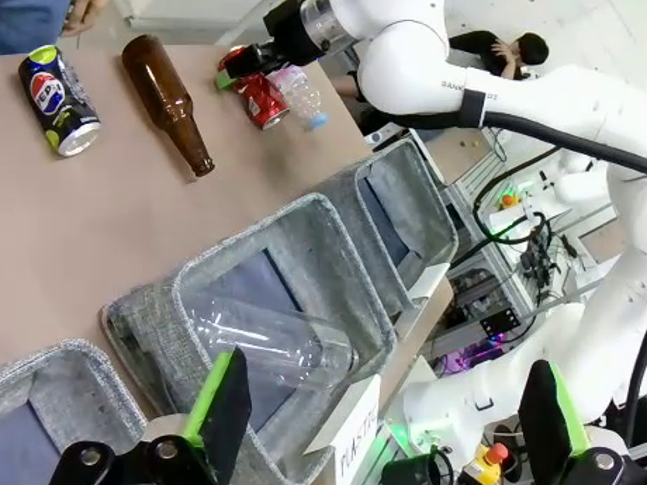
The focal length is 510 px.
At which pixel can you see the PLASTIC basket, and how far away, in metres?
(144,321), 0.405 metres

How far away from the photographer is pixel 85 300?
43.8cm

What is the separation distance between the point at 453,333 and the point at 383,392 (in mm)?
1465

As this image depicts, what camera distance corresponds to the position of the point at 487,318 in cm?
205.5

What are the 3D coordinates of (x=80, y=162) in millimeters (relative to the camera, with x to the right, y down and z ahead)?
(-257, -84, 494)

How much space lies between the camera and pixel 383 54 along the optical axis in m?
0.561

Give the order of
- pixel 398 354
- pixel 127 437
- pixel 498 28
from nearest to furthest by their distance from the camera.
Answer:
pixel 127 437, pixel 398 354, pixel 498 28

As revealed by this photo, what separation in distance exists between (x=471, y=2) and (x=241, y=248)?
3303 millimetres

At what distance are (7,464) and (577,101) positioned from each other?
0.652m

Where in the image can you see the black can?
[62, 100]

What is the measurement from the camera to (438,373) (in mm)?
2278

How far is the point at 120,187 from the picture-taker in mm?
522

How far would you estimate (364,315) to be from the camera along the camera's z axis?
0.635 metres

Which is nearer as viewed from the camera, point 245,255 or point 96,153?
point 96,153

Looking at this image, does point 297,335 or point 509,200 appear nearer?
point 297,335

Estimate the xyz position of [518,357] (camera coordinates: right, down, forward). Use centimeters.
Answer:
(34.2, 20.5, 84.0)

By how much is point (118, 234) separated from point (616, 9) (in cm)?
342.4

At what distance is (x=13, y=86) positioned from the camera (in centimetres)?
45.7

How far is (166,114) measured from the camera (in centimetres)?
57.5
